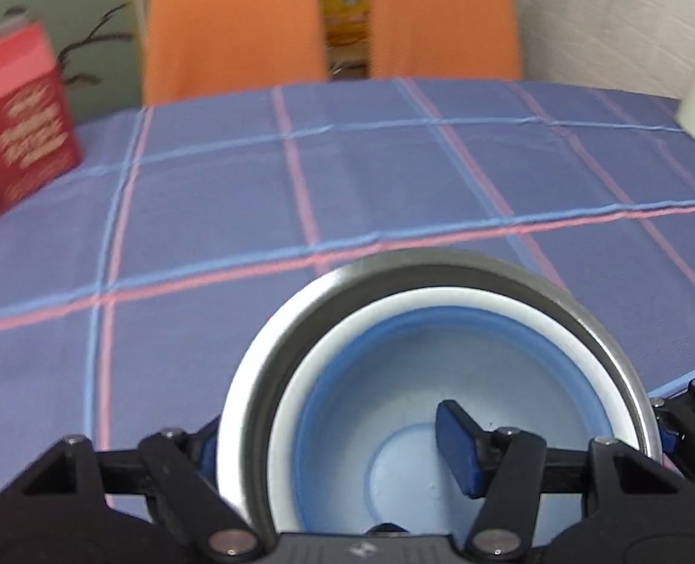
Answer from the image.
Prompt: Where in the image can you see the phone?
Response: I can't find the phone in this picture.

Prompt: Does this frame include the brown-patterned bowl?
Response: nope

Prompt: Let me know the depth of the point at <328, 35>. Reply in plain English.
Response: About 1123 mm.

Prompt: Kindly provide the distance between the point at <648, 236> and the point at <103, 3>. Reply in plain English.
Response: Roughly 1470 mm.

